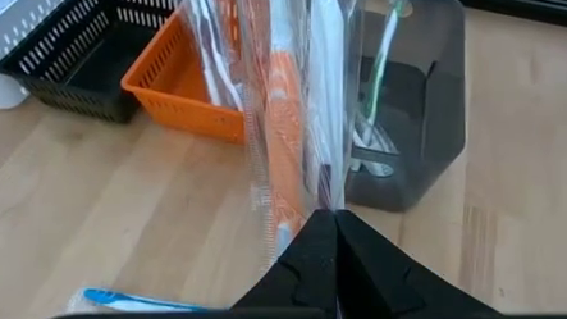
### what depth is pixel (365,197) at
Measured from the camera, pixel (365,197) is 317 millimetres away.

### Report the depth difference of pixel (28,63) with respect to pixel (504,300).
Along the optical axis, pixel (28,63) is offset behind pixel (504,300) by 75 millimetres.

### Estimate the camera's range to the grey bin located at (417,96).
The camera depth at the grey bin located at (417,96) is 396 millimetres.

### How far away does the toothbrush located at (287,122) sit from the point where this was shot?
The z-distance from the camera to the toothbrush located at (287,122) is 110 millimetres.

